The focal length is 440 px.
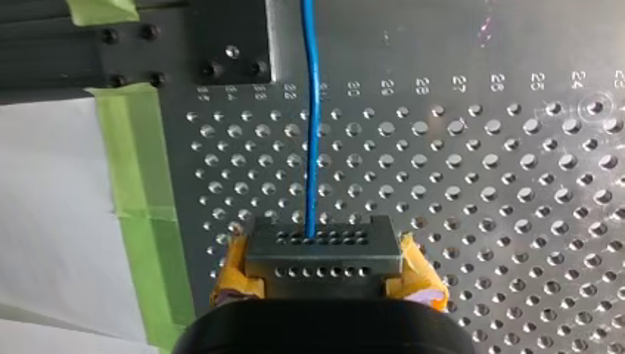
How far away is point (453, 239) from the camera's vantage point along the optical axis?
280mm

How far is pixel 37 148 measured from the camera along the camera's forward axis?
342mm

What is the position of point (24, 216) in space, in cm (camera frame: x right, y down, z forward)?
(-24.2, 2.2, 37.1)

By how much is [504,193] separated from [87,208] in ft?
0.992

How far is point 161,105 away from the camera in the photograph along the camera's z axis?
0.302 m

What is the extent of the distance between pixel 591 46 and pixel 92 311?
0.411 metres

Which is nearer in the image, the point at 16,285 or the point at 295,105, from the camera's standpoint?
the point at 295,105

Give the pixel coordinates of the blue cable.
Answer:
[311,133]

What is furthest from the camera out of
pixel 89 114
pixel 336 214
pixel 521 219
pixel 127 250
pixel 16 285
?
pixel 16 285

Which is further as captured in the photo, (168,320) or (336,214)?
(168,320)

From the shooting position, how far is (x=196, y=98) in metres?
0.294

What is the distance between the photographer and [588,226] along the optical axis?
25.6cm

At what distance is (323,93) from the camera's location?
27.1 cm

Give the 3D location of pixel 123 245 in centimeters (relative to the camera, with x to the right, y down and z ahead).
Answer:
(-15.1, 4.4, 35.1)

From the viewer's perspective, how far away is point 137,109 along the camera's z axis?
12.10 inches

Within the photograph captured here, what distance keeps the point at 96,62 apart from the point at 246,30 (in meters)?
0.121

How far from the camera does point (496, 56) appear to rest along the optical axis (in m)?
0.241

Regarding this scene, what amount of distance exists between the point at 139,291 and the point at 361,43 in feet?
0.851
